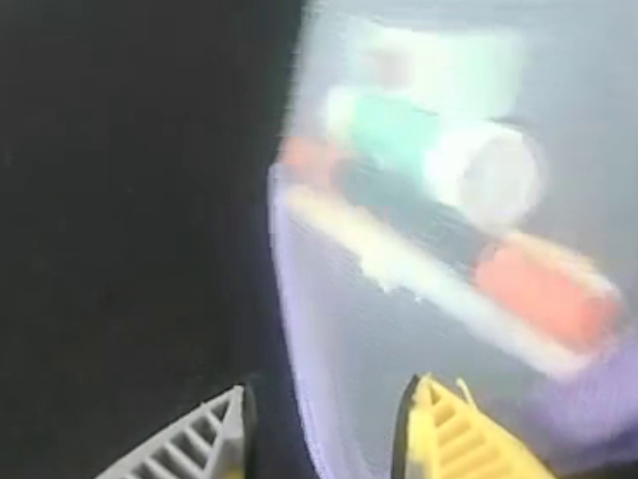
The z-distance from the camera to the spot at pixel (x=106, y=422) is twenty-six centimetres.
Between the spot at pixel (x=118, y=308) and the spot at pixel (x=156, y=469), the one closer to the camera is the spot at pixel (x=156, y=469).
Checking the spot at pixel (x=177, y=31) against the spot at pixel (x=127, y=339), the farther from the camera turns out to be the spot at pixel (x=177, y=31).
From the viewpoint of this photo, the spot at pixel (x=260, y=128) is thirty-two centimetres away.
Along the camera's viewing axis, the spot at pixel (x=284, y=220) is twenty-eight centimetres out.
Between the spot at pixel (x=106, y=422) and the spot at pixel (x=127, y=339), the distance is three centimetres.
